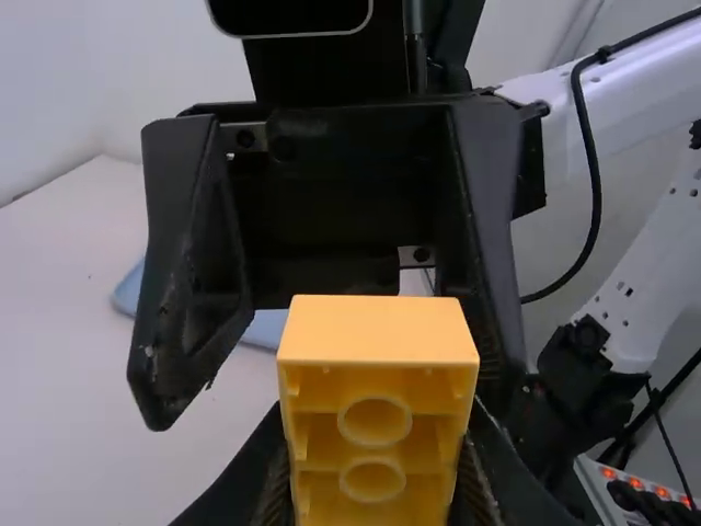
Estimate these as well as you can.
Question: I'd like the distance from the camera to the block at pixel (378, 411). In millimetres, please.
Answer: 74 millimetres

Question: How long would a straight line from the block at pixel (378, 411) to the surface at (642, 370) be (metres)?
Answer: 0.406 metres

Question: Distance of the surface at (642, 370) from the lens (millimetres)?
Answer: 384 millimetres

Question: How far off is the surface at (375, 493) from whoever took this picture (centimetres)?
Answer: 7.8 centimetres

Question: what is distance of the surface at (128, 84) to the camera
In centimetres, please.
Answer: 75.2 centimetres

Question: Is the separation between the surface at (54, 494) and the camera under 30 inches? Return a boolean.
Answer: true

